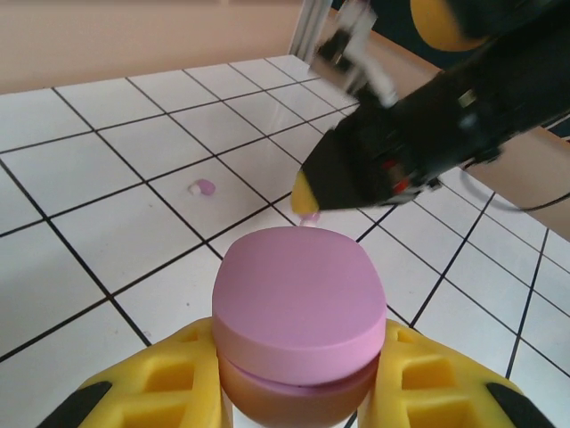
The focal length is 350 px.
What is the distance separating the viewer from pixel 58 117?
0.41m

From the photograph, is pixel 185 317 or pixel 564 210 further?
pixel 564 210

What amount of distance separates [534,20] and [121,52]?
0.50m

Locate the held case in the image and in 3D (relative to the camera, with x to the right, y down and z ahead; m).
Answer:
(299, 303), at (0.003, 0.018, 0.072)

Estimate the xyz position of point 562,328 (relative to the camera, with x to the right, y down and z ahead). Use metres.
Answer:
(0.339, 0.137, 0.424)

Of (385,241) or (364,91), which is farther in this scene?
(385,241)

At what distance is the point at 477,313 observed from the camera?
1.304 feet

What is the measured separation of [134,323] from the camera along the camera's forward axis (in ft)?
0.90

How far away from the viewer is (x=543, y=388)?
0.35 m

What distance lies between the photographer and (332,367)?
0.07m

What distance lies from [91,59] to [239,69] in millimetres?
254

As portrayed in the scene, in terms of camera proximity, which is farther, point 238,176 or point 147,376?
point 238,176

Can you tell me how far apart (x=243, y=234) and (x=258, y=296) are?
11.82 inches

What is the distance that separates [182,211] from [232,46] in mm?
419

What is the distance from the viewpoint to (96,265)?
0.30 m

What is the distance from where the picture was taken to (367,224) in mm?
447

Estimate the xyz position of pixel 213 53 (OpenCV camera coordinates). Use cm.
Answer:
(-12.4, -28.9, 62.3)

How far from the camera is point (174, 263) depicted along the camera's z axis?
322mm
